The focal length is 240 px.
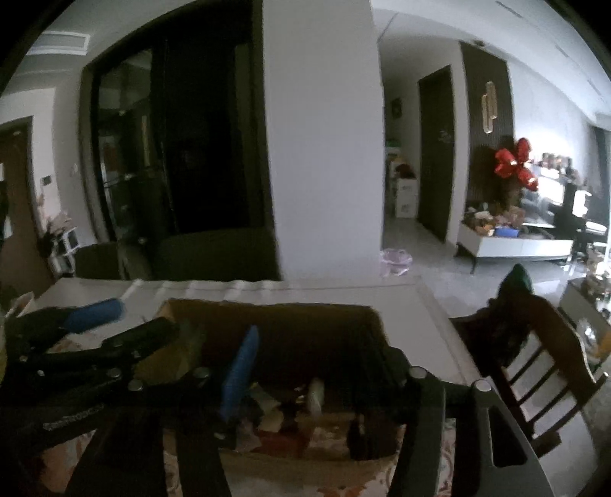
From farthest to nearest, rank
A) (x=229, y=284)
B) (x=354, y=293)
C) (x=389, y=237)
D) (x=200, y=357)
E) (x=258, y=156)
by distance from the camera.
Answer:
(x=389, y=237) → (x=258, y=156) → (x=229, y=284) → (x=354, y=293) → (x=200, y=357)

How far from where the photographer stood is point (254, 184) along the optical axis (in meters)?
1.285

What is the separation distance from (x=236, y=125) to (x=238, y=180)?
341 mm

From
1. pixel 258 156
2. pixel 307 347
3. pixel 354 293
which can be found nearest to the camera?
pixel 307 347

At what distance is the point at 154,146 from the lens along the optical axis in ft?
3.804

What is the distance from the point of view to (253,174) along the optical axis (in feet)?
4.120

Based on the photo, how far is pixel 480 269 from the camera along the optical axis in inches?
72.05

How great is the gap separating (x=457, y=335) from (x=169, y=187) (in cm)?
166.1

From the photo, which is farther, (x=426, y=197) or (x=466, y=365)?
(x=426, y=197)

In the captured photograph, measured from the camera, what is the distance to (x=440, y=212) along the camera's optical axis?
2431 millimetres

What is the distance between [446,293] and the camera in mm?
1614

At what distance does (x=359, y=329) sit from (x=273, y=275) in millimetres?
387

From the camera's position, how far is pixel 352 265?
55.44 inches

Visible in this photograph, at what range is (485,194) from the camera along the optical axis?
5.921 feet

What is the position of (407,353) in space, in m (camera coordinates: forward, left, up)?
(0.333, -0.156, -0.144)

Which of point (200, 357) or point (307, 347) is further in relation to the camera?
point (200, 357)

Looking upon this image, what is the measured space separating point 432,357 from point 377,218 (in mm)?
1044

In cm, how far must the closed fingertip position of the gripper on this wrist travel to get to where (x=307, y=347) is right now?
12.6

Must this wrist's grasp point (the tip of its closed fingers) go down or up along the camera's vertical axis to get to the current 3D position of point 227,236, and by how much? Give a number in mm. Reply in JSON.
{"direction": "up", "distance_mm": 106}

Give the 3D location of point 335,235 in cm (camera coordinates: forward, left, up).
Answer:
(131.6, -14.7, 15.5)

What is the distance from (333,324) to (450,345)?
0.253m

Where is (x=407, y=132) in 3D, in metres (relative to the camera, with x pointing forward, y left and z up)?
(3.005, -1.508, 2.008)

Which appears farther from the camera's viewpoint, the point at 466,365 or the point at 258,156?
the point at 258,156

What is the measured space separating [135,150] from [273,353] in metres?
1.722

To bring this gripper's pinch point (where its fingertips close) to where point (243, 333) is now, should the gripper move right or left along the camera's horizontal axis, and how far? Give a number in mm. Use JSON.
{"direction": "left", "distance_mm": 72}

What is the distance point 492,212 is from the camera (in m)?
1.757

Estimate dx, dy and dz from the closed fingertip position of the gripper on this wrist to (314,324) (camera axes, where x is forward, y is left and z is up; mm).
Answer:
(98, -4, -23)
